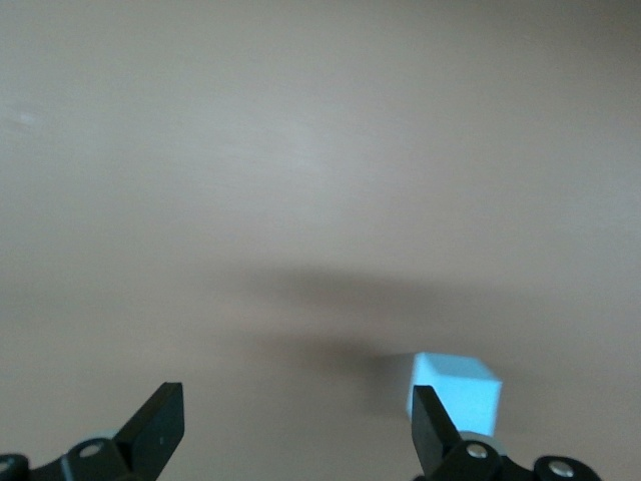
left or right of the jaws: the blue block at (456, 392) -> right
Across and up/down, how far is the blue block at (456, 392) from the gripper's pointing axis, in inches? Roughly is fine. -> right by 5, down by 3
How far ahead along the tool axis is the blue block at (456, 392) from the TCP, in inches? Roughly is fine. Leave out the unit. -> 6
